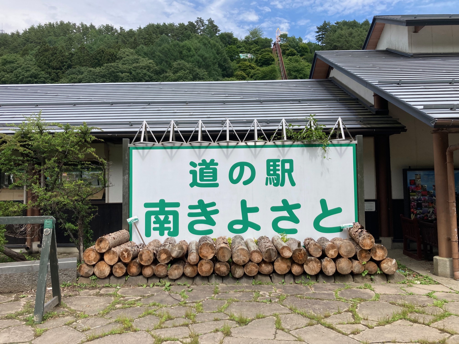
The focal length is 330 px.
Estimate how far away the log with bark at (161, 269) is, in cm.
575.8
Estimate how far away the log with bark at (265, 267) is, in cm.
579.7
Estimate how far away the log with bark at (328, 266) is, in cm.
575.0
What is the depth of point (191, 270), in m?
5.77
